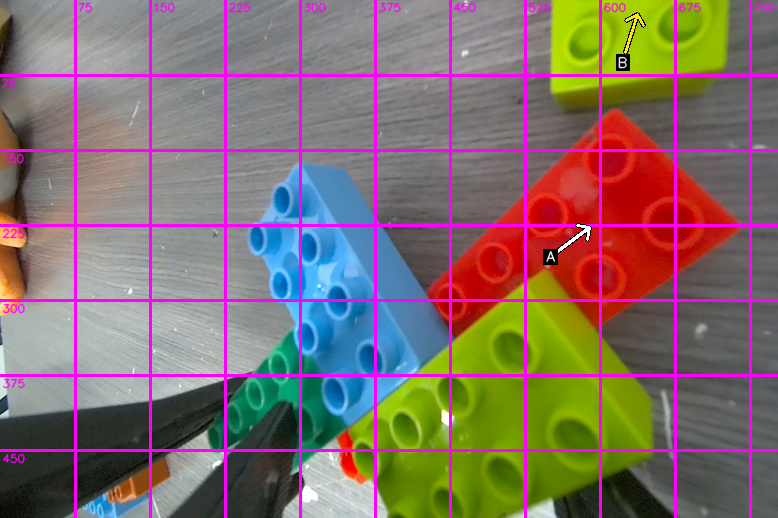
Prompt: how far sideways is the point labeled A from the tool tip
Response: Right by 3.4 centimetres.

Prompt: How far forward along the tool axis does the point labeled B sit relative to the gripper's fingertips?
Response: About 2.0 centimetres.

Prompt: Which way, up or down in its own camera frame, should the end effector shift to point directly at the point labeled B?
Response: Up.

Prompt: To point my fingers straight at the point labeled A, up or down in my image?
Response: Up.

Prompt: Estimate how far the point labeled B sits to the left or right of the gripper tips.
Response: Right by 4.4 centimetres.

